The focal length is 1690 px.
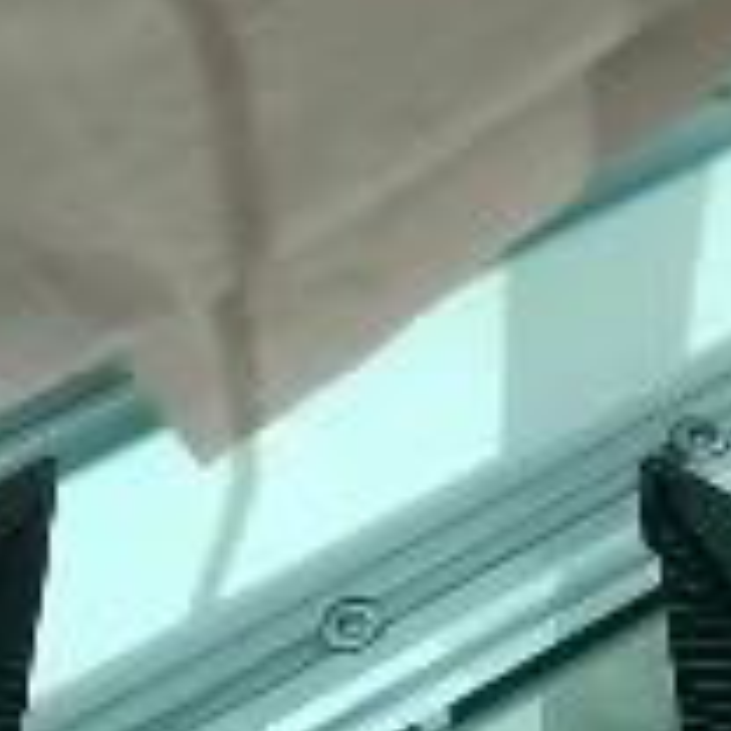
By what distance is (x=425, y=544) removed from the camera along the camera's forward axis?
10.30 inches

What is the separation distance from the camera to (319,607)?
0.848 ft

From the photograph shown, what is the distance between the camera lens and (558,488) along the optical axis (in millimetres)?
269

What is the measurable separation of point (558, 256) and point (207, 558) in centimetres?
6.6

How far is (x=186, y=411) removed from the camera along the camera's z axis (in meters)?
0.223

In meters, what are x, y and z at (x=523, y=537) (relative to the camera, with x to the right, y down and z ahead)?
(0.025, 0.027, 0.272)

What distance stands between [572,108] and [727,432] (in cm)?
7.8

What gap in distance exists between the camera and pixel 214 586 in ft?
0.804

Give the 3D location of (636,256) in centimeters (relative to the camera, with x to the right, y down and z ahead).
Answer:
(3.9, -1.6, 24.7)

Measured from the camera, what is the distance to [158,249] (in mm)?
205

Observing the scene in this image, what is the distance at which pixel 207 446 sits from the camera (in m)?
0.229

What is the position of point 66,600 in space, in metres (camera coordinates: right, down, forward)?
(-0.041, 0.032, 0.232)

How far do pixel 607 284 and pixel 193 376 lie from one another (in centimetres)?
6.5

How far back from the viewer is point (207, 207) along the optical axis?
0.675ft

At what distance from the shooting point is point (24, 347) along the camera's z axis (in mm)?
205

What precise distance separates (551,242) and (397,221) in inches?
1.05

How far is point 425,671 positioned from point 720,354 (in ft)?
0.229

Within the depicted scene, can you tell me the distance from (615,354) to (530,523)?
0.032m
